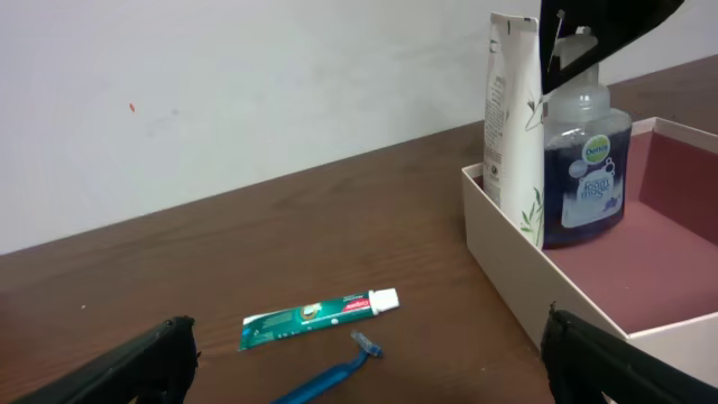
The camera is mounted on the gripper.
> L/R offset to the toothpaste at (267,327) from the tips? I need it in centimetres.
It's 8.4 cm to the left.
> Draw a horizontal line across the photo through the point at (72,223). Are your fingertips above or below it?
In the photo, the fingertips are below the point at (72,223).
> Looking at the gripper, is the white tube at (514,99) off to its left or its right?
That's right.
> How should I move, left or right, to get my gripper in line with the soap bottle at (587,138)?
Right, judging by the image.
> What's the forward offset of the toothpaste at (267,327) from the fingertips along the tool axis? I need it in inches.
The toothpaste at (267,327) is 6.7 in ahead.
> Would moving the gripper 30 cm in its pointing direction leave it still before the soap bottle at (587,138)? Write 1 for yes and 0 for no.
0
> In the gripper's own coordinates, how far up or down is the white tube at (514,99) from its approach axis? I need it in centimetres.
Shift 2.9 cm up.
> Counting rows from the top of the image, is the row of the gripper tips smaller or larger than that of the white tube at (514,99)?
The row number is larger for the gripper tips.
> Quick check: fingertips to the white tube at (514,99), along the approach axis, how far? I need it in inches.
6.7 in along the approach axis.
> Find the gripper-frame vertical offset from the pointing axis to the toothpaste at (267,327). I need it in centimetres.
It's 17.0 cm down.
